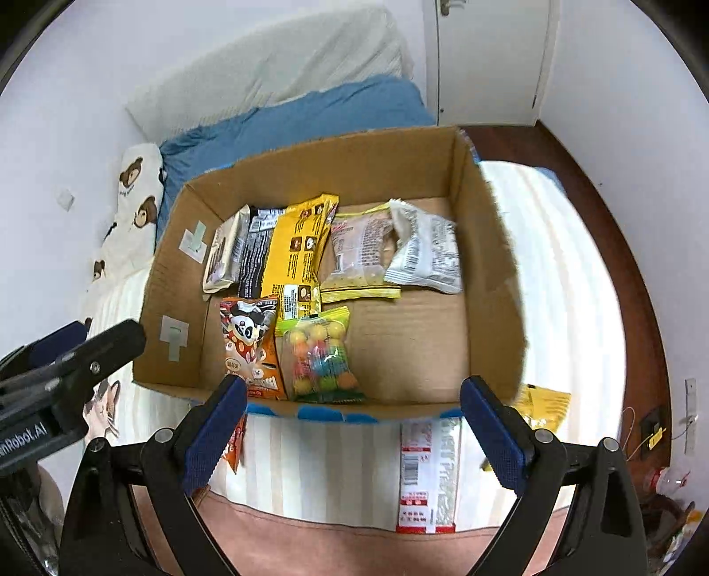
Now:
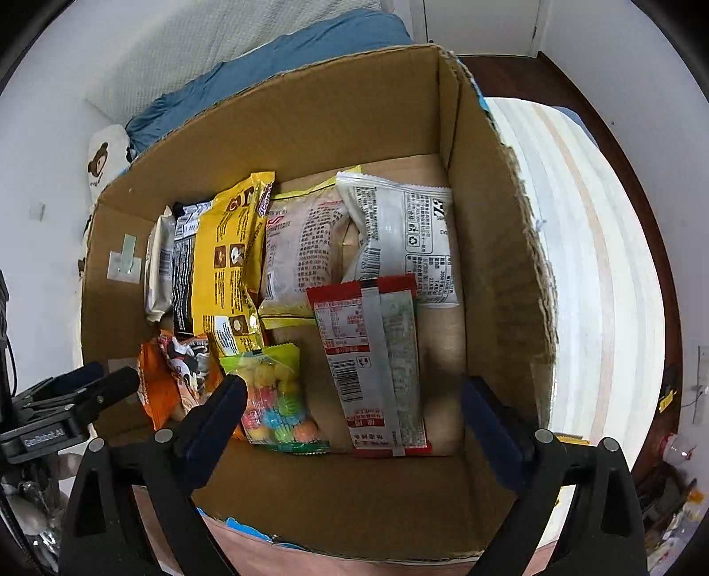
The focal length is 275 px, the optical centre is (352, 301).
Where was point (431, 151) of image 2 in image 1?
[443, 196]
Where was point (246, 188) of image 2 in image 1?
[316, 204]
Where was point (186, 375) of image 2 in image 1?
[250, 327]
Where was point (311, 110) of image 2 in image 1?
[377, 159]
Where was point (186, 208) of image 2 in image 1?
[260, 211]
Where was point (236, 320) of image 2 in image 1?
[303, 288]
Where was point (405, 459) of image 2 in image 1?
[425, 403]
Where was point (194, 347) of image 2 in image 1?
[261, 306]
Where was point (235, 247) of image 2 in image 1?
[310, 238]
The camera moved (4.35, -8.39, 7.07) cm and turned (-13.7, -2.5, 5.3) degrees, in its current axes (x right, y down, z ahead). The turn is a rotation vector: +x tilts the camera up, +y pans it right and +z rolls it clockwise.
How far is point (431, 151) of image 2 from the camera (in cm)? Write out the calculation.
Same point in image 1: (443, 196)
Lens distortion: too large to triangulate
Depth by eye: about 17.5 cm
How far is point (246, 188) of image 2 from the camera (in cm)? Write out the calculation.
Same point in image 1: (316, 204)
Lens distortion: too large to triangulate
Depth by eye: about 19.3 cm
